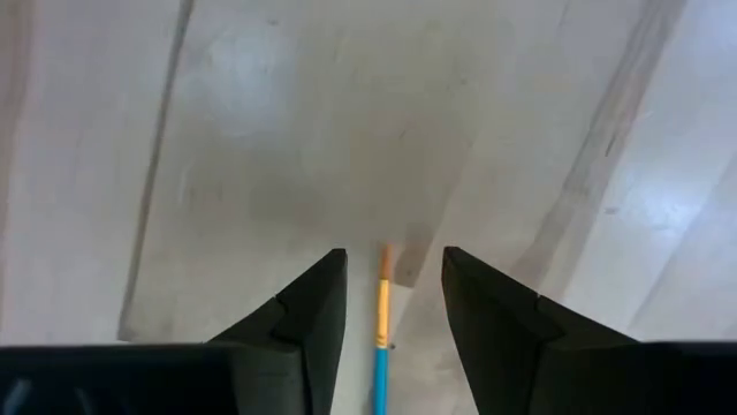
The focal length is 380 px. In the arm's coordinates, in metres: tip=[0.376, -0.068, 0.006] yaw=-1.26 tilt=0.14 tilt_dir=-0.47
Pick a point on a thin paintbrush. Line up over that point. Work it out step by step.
Thin paintbrush: pixel (382, 332)
Spot straight below the gripper: (395, 252)
Gap right in the image ≈ -0.003 m
Gap up in the image ≈ -0.030 m
Image right, in the arm's axes = (cos(yaw), sin(yaw)) = (cos(-1.26), sin(-1.26)) = (0.306, -0.952)
Image up, in the arm's axes = (-sin(yaw), cos(yaw)) = (0.952, 0.306)
Move = gap right · image right + gap up · image up = -0.003 · (0.306, -0.952) + (-0.030) · (0.952, 0.306) = (-0.029, -0.006) m
Target = tip + move = (0.376, -0.068) + (-0.029, -0.006) = (0.347, -0.074) m
Length of the move = √((-0.029)² + (-0.006)²) = 0.030 m
Lined up before moving (within 0.02 m)? 0.030 ≥ 0.02, so no
